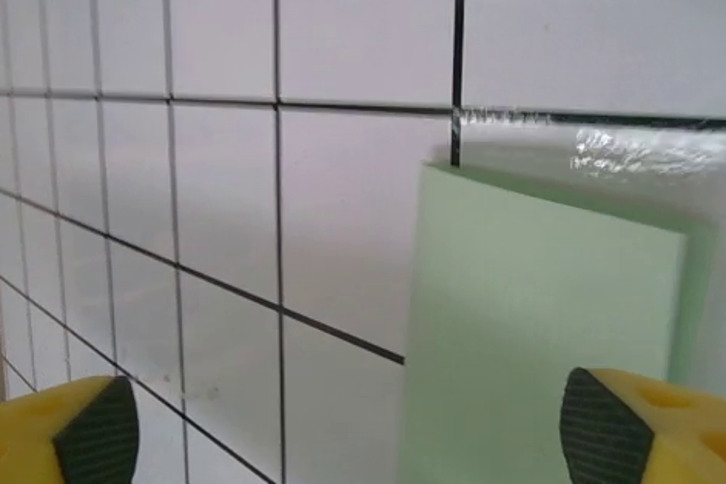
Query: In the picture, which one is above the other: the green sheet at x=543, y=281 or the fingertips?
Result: The green sheet at x=543, y=281 appears above the fingertips in the picture.
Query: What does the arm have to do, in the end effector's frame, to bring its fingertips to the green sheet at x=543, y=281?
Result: It's 6.5cm to the right, 4.5cm down and 9.3cm forward in the gripper's frame.
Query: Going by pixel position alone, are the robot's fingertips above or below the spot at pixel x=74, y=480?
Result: The robot's fingertips appear above the spot at pixel x=74, y=480 in the picture.
